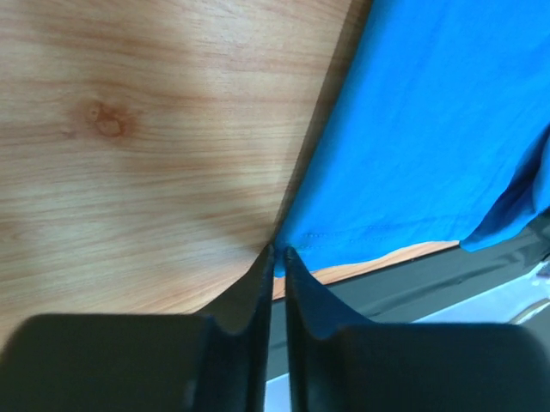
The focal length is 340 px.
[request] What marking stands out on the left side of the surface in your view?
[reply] There is a dark brown knot, with grain lines running around it.
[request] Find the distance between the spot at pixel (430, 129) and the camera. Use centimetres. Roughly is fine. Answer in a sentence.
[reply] The depth is 13 cm.
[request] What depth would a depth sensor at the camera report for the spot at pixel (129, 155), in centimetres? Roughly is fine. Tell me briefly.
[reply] Somewhere near 9 cm.
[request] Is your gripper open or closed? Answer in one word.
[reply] Closed
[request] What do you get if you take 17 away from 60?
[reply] It's 43
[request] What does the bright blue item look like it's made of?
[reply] It looks like it's made of soft fabric.
